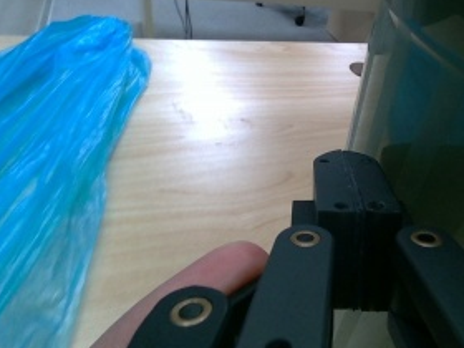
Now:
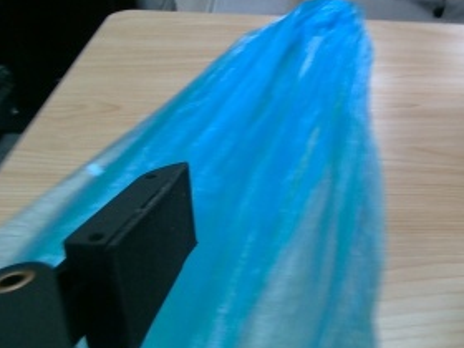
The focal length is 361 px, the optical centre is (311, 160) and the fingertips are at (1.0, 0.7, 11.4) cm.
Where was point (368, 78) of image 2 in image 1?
[125, 110]
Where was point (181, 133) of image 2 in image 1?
out of view
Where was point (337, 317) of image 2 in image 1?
out of view
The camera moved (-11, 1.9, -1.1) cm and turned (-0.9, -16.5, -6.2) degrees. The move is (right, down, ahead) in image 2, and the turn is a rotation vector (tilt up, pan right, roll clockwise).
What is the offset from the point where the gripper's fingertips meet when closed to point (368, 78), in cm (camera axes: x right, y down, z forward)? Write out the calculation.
In image 1: (125, 110)
Lens distortion: small
Corrected for the turn = (125, 110) rotated by (0.9, 16.5, 6.2) degrees = (248, 96)
Disparity in x = 248 - 368 = -120 px
Pixels from centre = 248 - 311 = -63 px
Depth = (focal length · move right - pixels from centre · move ahead) / disparity = (361 · (-11) - (-63) · (-1.1)) / (-120) = (-3971 - 69.3) / (-120) = -4040.3 / (-120) = 33.7 cm
Right of the camera = (x - centre x) · depth / focal length = (368 - 311) · 33.7 / 361 = 5.3 cm
Down from the camera = (y - centre y) · depth / focal length = (78 - 160) · 33.7 / 361 = -7.7 cm
From the fingertips = (right, down, depth) - fingertips = (5.3, -7.7, 33.7) - (1.0, 0.7, 11.4) = (4.3, -8.4, 22.3) cm
Between the fingers? no
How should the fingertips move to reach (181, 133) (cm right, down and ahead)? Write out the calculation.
In image 1: out of view, so can't triangulate
Depth ≈ 24.9 cm
Right of the camera = (x - centre x) · depth / focal length = (181 - 311) · 24.9 / 361 = -9.0 cm
Down from the camera = (y - centre y) · depth / focal length = (133 - 160) · 24.9 / 361 = -1.9 cm
From the fingertips = (right, down, depth) - fingertips = (-9.0, -1.9, 24.9) - (1.0, 0.7, 11.4) = (-10.0, -2.6, 13.5) cm
Between the fingers? no
